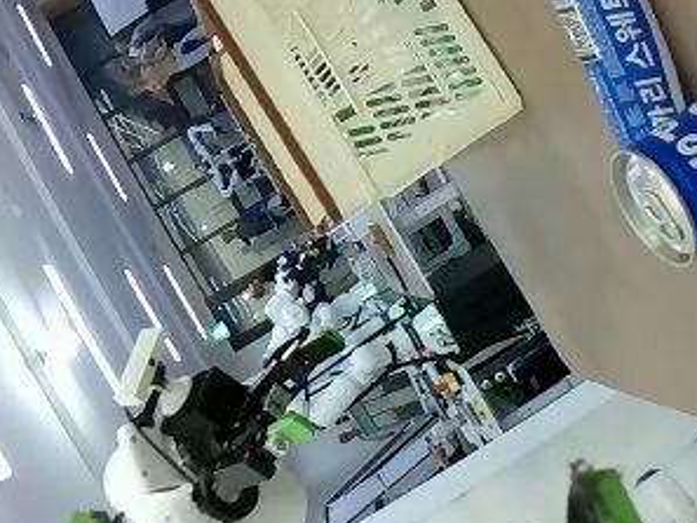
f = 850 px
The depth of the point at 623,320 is 82 centimeters.
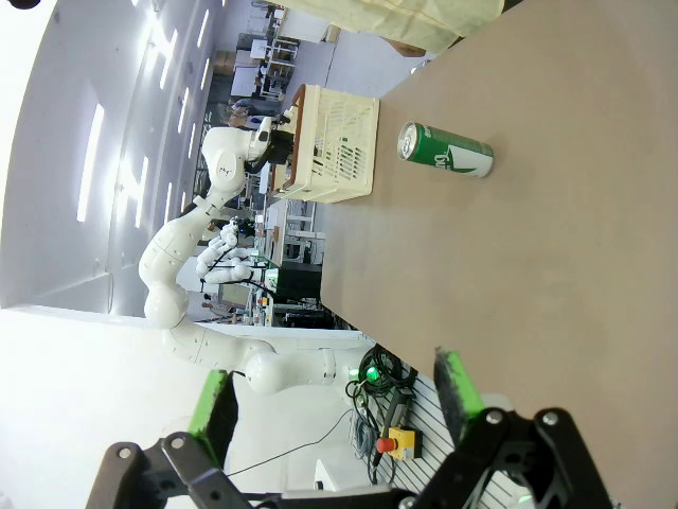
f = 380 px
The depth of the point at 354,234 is 104 centimeters.
